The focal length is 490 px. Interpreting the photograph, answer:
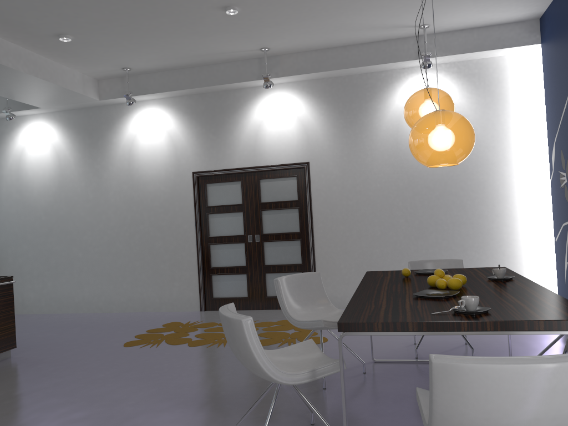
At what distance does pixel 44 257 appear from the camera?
7.87 m

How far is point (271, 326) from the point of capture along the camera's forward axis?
593 cm

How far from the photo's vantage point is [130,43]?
19.4ft

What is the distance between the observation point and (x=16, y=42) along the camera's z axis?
567 cm

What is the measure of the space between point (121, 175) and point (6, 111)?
1.86m

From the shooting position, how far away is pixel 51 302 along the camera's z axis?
784 centimetres

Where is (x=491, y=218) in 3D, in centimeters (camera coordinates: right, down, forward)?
(267, 7, 633)

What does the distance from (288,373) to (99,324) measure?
4.93 meters

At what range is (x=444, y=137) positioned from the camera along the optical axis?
2.60 metres

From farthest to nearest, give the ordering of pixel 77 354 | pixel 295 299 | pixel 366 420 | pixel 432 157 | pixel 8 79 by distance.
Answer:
pixel 8 79, pixel 77 354, pixel 295 299, pixel 366 420, pixel 432 157

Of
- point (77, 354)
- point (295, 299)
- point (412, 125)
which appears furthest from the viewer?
point (77, 354)

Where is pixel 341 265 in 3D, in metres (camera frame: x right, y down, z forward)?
(0.79, 0.73, 6.77)

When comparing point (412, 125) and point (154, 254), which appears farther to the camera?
point (154, 254)

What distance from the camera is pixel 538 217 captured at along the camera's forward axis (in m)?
6.20

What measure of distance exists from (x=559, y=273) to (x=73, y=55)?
6.49m

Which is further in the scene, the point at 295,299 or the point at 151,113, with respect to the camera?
the point at 151,113

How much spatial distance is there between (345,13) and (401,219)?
2.73m

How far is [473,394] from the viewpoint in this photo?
1.54m

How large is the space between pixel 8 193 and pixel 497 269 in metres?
7.59

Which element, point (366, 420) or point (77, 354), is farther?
point (77, 354)

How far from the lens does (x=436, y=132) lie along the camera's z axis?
2.61 metres

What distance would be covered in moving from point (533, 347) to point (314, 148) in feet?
12.1

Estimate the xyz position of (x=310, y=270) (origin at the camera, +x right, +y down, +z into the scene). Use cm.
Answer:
(37, 81, 689)
